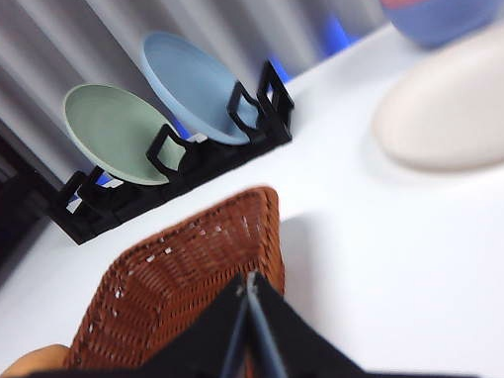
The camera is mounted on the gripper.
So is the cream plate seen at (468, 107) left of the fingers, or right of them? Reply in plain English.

Compared with the jaws, the cream plate seen at (468, 107) is off to the right.

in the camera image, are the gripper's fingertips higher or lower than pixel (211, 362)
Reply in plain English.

The gripper's fingertips are higher in the camera image.

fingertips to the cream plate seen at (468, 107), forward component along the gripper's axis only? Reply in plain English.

Only counting the approach direction, the cream plate seen at (468, 107) is forward of the fingertip plane by 32.5 cm.

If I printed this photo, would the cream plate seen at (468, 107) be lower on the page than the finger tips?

No.

